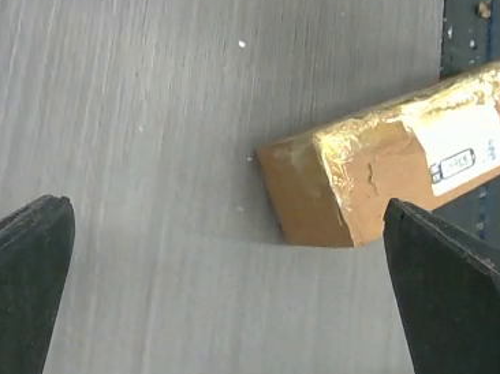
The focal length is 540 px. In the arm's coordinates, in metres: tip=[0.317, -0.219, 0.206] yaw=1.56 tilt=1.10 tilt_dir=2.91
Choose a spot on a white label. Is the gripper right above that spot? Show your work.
White label: at (462, 139)
Where the gripper would land: (105, 228)
Offset right in the picture: about 0.218 m
Offset up in the picture: about 0.058 m
Picture right, in the arm's axes = (cos(yaw), sin(yaw)) = (cos(1.56), sin(1.56)) = (0.011, 1.000)
Picture up, in the arm's axes = (-sin(yaw), cos(yaw)) = (-1.000, 0.011)
Move = offset right * picture right + offset up * picture up = 0.218 * (0.011, 1.000) + 0.058 * (-1.000, 0.011) = (-0.056, 0.219) m
Target = tip + move = (0.317, -0.219) + (-0.056, 0.219) = (0.261, 0.000) m
Length of the move = sqrt((-0.056)^2 + 0.219^2) = 0.226 m
Lined up (within 0.02 m)? 0.226 >= 0.02, so no
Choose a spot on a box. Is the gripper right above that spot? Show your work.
Box: at (422, 149)
Where the gripper would land: (105, 228)
Offset right in the picture: about 0.183 m
Offset up in the picture: about 0.049 m
Picture right, in the arm's axes = (cos(yaw), sin(yaw)) = (cos(1.56), sin(1.56)) = (0.011, 1.000)
Picture up, in the arm's axes = (-sin(yaw), cos(yaw)) = (-1.000, 0.011)
Move = offset right * picture right + offset up * picture up = 0.183 * (0.011, 1.000) + 0.049 * (-1.000, 0.011) = (-0.047, 0.184) m
Target = tip + move = (0.317, -0.219) + (-0.047, 0.184) = (0.270, -0.035) m
Length of the move = sqrt((-0.047)^2 + 0.184^2) = 0.190 m
Lined up (within 0.02 m)? 0.190 >= 0.02, so no
